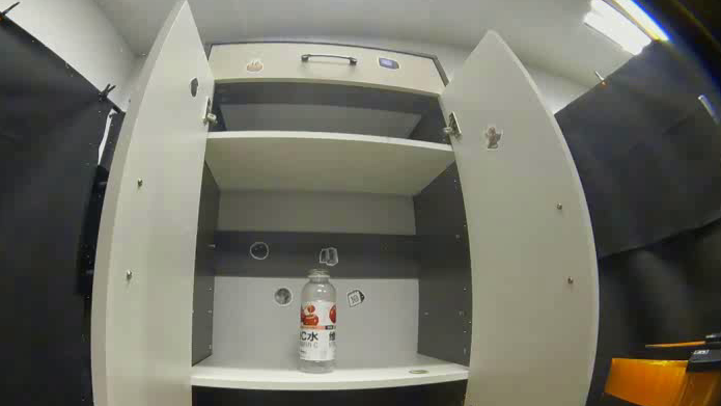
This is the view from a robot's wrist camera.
Input: Distance of pixel x=516, y=335 relative to pixel x=71, y=227?
A: 0.662 m
B: 1.228 m
Output: B
Input: Judging from the image, how far is pixel x=286, y=238 from the cabinet seen at x=326, y=164?
A: 0.212 m
B: 0.112 m
Output: A
Input: Please give distance of pixel x=507, y=142 from pixel x=279, y=375.
A: 0.530 m
B: 0.877 m
C: 1.453 m
D: 0.320 m
Output: A
Input: How far is the cabinet seen at x=326, y=164 from where the picture was taken?
A: 0.662 m
B: 0.308 m
C: 3.050 m
D: 1.421 m
Output: A
Input: what's the real distance pixel x=489, y=160 to pixel x=416, y=43
A: 2.115 m
B: 3.169 m
C: 4.748 m
D: 7.114 m
Output: A
